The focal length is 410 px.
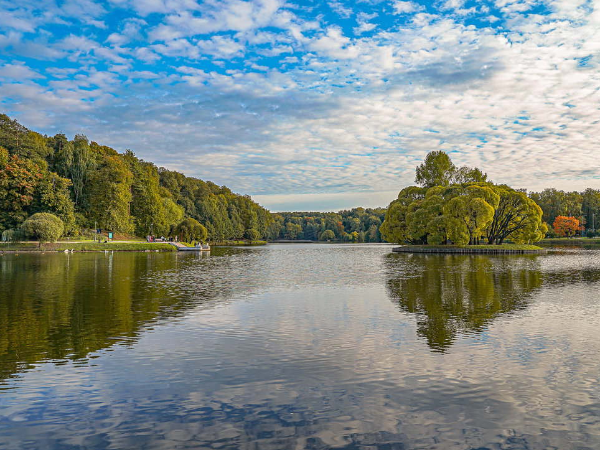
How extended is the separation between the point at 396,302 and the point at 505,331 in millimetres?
6016

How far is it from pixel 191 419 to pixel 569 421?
6158 millimetres

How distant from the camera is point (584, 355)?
10.3 meters

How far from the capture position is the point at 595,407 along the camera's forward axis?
717 cm

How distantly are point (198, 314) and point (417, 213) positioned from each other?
62.4 m

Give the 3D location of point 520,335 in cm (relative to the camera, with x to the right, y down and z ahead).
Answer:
(664, 335, 1232)

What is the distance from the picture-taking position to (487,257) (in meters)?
55.0

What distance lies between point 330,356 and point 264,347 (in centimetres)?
190

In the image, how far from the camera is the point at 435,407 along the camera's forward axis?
711cm

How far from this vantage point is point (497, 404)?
23.8 feet

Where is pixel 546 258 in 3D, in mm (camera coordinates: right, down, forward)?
(32042, 4421, 53299)

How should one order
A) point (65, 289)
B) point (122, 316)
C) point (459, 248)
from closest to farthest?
point (122, 316) → point (65, 289) → point (459, 248)

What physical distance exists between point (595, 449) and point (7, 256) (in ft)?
206

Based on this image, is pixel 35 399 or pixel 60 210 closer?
pixel 35 399

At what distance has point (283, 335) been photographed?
12425mm

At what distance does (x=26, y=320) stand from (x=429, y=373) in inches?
522

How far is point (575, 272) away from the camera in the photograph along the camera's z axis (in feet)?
110

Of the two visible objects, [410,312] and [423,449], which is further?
[410,312]

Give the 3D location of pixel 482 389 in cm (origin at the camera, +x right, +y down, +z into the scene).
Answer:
(354, 321, 793)

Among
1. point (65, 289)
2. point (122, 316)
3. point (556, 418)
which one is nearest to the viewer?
point (556, 418)

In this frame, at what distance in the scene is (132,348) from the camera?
35.3 feet

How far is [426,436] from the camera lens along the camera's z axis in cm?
608

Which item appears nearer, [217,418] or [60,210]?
[217,418]
